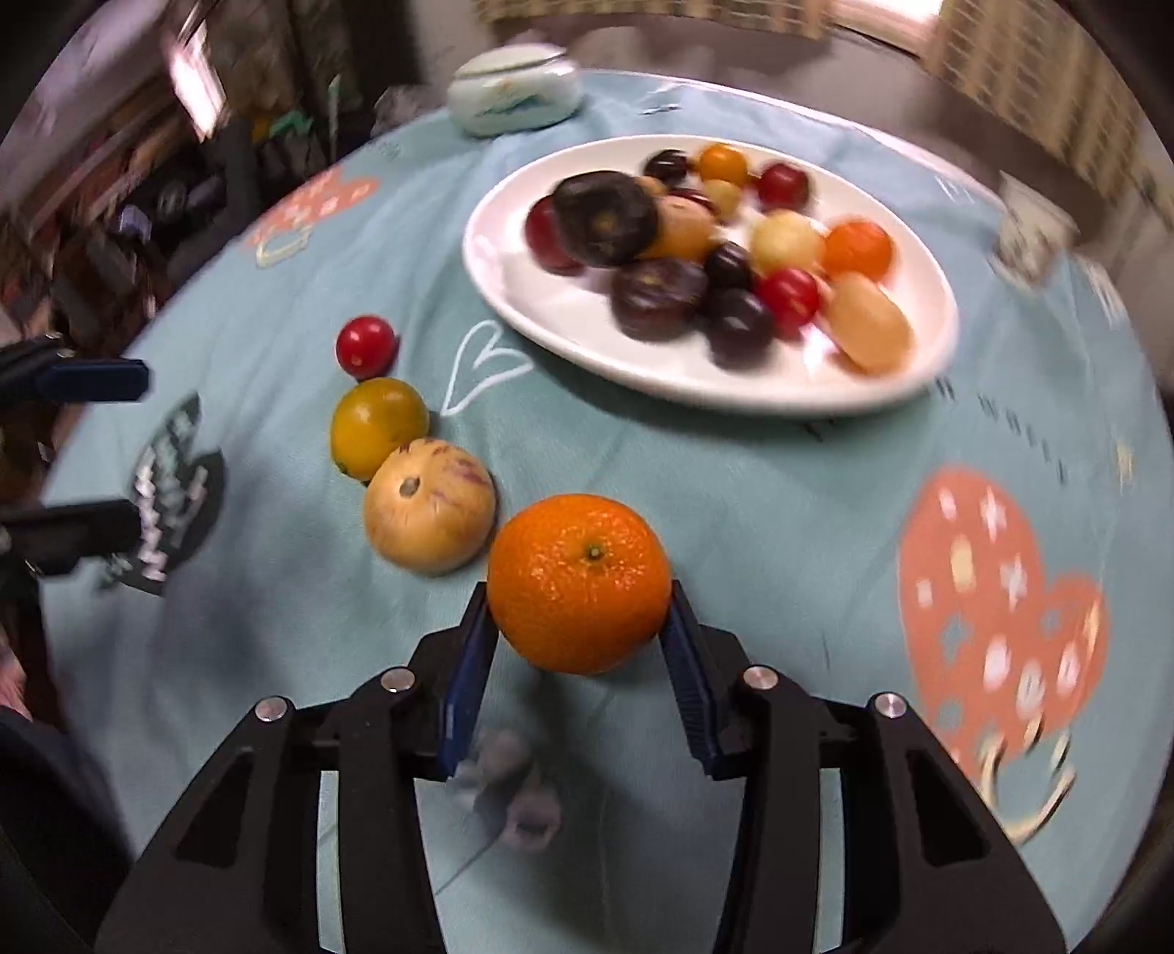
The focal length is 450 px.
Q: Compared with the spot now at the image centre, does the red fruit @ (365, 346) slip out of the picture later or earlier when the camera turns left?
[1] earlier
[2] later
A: 2
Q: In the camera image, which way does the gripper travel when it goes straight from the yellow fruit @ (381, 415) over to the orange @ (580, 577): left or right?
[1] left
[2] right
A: 2
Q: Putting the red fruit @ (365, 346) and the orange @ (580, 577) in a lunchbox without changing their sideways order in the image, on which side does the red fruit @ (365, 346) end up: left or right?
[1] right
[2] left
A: 2
